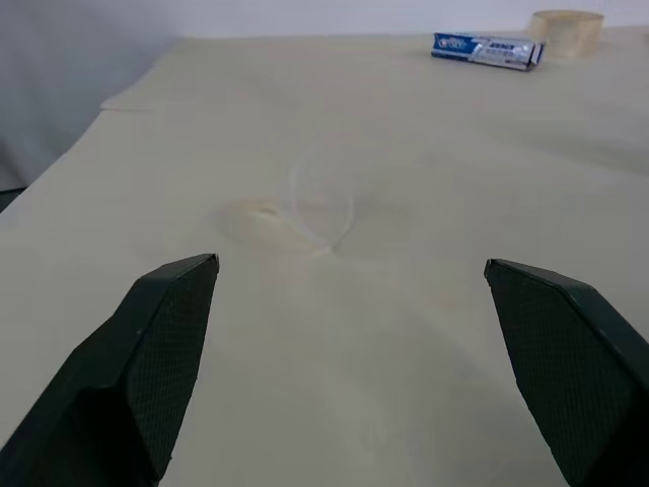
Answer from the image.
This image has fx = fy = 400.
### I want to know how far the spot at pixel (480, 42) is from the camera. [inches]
Approximately 22.4 inches.

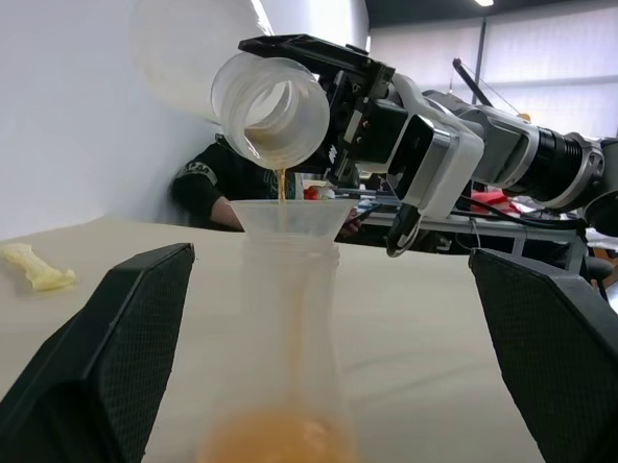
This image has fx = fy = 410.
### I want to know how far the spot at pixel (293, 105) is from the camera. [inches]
Approximately 8.4 inches.

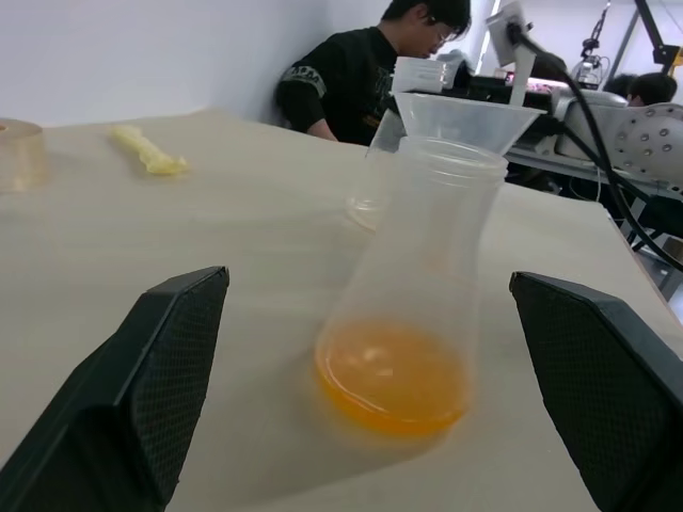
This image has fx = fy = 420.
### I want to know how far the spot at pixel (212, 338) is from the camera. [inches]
Approximately 3.6 inches.

